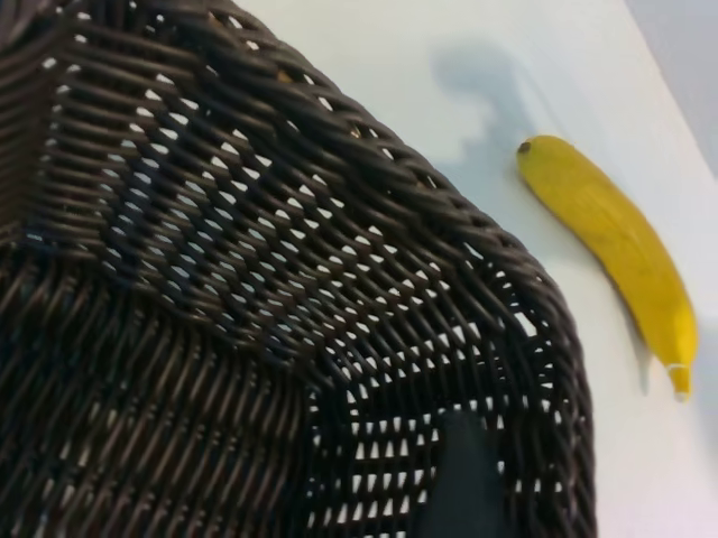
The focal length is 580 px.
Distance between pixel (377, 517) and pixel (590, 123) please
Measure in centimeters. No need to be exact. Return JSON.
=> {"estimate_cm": 41}
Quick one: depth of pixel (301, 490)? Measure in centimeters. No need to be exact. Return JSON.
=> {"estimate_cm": 26}
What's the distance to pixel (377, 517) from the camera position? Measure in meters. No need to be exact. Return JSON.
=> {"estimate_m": 0.24}
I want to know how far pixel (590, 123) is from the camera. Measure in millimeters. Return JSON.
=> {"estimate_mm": 523}
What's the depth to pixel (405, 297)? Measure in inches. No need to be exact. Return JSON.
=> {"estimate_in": 9}
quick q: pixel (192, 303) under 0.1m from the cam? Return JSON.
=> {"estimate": false}
